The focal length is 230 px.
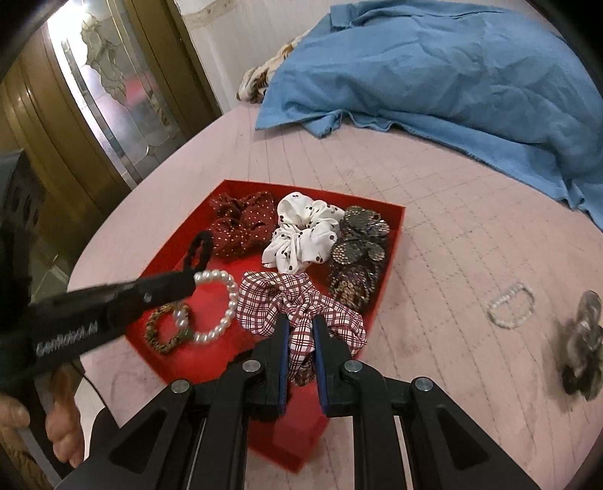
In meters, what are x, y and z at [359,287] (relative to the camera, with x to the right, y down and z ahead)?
(0.048, 0.022, 0.174)

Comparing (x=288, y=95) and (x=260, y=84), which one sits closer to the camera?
(x=288, y=95)

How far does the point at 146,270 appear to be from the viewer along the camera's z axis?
8.73 inches

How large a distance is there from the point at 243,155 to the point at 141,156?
686 millimetres

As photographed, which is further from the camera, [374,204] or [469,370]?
[374,204]

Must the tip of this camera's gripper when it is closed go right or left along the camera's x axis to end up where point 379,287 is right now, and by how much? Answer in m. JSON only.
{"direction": "right", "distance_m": 0.059}

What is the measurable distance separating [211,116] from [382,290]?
3.862 feet

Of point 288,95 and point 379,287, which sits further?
point 288,95

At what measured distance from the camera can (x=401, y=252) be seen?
21.2 centimetres

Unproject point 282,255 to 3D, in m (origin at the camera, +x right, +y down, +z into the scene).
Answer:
(-0.013, -0.003, 0.197)

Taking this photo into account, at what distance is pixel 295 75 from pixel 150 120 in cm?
71.0

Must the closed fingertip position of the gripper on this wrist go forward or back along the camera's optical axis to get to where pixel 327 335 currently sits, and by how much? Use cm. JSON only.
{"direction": "back", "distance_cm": 2.6}

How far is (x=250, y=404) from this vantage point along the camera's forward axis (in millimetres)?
65

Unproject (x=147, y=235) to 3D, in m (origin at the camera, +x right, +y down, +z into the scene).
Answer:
(-0.255, -0.041, 0.332)

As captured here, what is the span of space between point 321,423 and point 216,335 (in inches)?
4.60

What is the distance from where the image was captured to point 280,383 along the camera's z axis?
0.07m

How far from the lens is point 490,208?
21.6 cm

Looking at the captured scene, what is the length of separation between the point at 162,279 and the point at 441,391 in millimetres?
155

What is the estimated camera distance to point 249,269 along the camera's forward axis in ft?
0.77

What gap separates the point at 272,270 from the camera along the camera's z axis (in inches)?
8.82

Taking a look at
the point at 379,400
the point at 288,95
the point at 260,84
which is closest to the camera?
the point at 379,400

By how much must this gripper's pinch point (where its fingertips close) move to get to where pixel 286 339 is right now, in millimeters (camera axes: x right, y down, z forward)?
(-6, -1, -31)

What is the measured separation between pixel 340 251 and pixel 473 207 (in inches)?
8.08

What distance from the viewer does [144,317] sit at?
21.9 cm

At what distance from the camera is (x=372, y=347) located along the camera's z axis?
0.17m

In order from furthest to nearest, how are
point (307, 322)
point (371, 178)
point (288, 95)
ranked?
point (288, 95), point (371, 178), point (307, 322)

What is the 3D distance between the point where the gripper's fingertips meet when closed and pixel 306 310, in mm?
8
